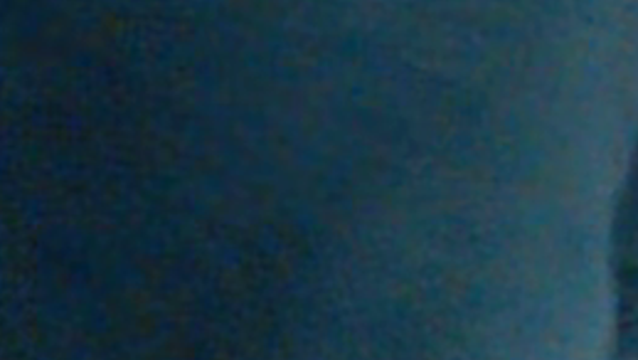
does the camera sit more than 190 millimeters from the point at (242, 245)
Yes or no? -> No
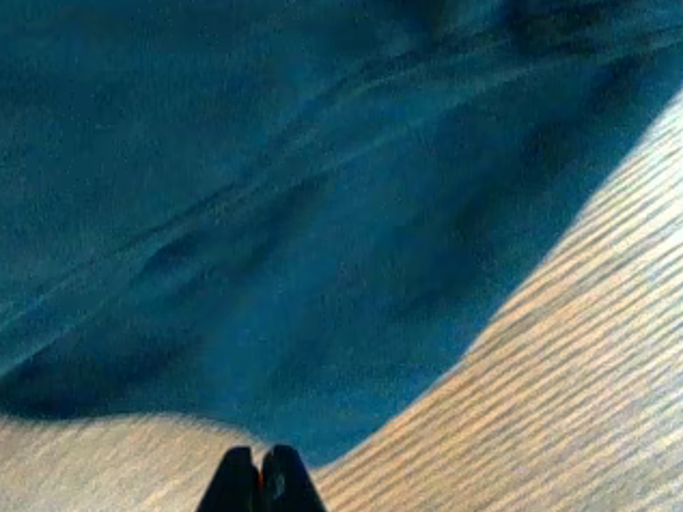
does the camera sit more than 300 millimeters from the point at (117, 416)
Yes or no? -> No
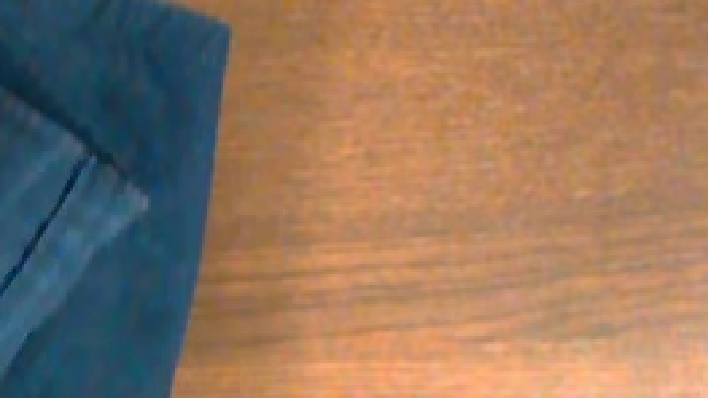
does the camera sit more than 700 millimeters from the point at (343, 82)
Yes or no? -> No
